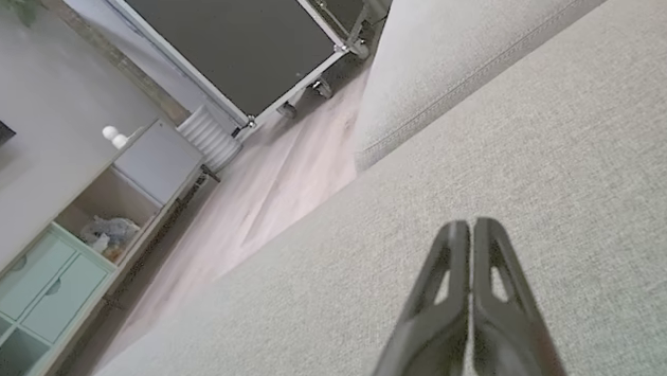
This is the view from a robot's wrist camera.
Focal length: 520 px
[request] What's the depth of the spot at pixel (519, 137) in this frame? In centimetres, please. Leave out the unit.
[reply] 29.6
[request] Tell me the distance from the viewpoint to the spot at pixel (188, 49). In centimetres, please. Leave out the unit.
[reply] 285.0
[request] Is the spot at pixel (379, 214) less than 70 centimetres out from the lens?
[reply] Yes
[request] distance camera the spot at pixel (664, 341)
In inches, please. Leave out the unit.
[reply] 5.9
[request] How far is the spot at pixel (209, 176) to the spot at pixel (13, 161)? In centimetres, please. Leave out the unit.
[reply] 101.1
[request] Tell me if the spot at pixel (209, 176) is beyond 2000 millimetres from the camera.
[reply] Yes
